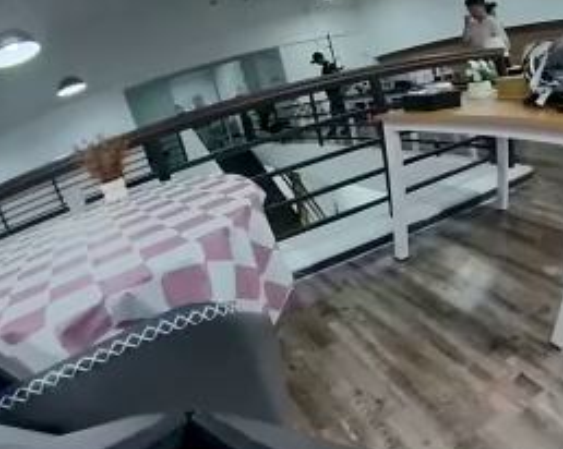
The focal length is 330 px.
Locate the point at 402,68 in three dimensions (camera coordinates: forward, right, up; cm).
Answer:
(191.7, 74.3, 91.5)

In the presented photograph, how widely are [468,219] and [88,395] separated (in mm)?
2297

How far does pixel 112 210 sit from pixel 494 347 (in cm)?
141.6

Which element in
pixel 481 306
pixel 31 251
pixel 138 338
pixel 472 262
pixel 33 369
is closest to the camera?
pixel 138 338

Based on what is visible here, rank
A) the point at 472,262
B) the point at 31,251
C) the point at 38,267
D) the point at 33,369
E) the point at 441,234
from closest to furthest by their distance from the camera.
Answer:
the point at 33,369 < the point at 38,267 < the point at 31,251 < the point at 472,262 < the point at 441,234

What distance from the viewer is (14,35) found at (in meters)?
2.045

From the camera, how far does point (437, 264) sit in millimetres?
1688

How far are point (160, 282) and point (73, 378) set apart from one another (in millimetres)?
292

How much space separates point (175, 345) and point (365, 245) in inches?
70.76

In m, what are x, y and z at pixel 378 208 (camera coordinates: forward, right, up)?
(2.227, 0.641, 0.110)

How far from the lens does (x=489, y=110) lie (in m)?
1.181

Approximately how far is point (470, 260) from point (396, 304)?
0.522m

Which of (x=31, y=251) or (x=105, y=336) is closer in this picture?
(x=105, y=336)

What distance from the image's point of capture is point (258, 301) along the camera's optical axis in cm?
64.2

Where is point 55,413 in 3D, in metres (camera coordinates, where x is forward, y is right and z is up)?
(0.178, -0.156, -0.138)

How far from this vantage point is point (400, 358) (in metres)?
1.169

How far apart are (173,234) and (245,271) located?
0.158 meters

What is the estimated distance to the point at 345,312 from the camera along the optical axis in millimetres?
1475

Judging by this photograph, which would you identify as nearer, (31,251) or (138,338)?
(138,338)

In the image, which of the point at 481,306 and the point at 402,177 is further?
the point at 402,177

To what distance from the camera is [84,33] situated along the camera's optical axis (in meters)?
4.374

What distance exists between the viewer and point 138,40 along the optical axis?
487.7cm

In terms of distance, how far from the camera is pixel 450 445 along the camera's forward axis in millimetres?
812
